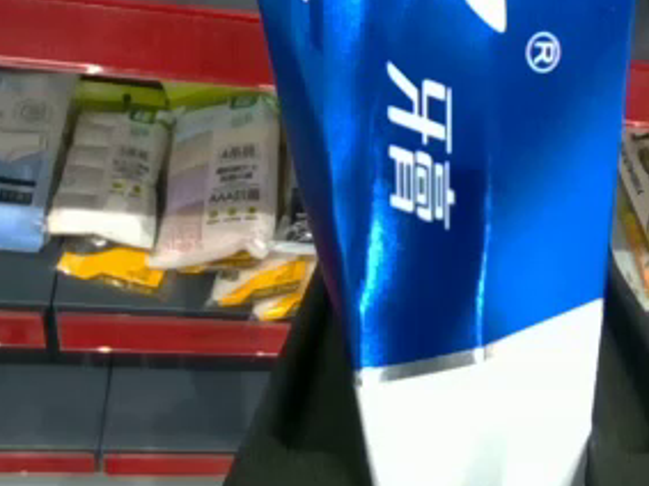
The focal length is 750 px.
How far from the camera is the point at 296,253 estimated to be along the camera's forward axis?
710 millimetres

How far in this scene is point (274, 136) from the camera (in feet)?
2.548

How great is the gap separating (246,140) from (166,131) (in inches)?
4.18

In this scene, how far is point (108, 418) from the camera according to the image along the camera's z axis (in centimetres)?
109.2

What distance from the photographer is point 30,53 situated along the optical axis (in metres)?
0.394

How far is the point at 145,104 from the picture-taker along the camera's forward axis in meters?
0.842

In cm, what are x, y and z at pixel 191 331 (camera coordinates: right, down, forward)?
(-13.3, 9.0, 76.2)

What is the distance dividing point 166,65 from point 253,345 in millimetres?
419

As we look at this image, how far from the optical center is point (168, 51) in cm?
39.8

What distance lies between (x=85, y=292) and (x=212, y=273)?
0.121 meters

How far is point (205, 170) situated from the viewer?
2.508ft

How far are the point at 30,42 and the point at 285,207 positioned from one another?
0.362 metres

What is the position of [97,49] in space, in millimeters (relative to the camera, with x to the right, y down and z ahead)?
(-116, -98, 395)

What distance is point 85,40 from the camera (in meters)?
0.391

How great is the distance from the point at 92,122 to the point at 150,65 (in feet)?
1.431

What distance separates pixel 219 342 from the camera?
771 millimetres

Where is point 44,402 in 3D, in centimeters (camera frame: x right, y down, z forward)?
(-39.4, 22.7, 109.2)

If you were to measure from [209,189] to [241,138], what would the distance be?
2.55 inches
